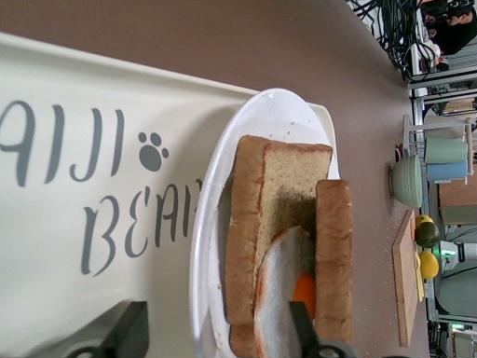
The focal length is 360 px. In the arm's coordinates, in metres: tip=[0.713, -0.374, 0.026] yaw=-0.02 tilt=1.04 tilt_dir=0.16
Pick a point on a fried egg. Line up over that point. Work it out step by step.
Fried egg: at (279, 300)
Going straight down, the gripper lands at: (166, 308)
Offset right in the image ≈ 0.058 m
Offset up in the image ≈ -0.005 m (measured parallel to the ground, though from here the point appears above the landing spot)
Image right, in the arm's axes = (cos(yaw), sin(yaw)) = (cos(-0.02), sin(-0.02)) = (1.000, -0.020)
Image up, in the arm's axes = (-sin(yaw), cos(yaw)) = (0.020, 1.000)
Move = offset right · image right + offset up · image up = 0.058 · (1.000, -0.020) + (-0.005) · (0.020, 1.000) = (0.058, -0.006) m
Target = tip + move = (0.713, -0.374) + (0.058, -0.006) = (0.771, -0.380) m
Length of the move = √(0.058² + (-0.006)²) = 0.058 m
Lined up before moving (within 0.02 m)? 0.058 ≥ 0.02, so no
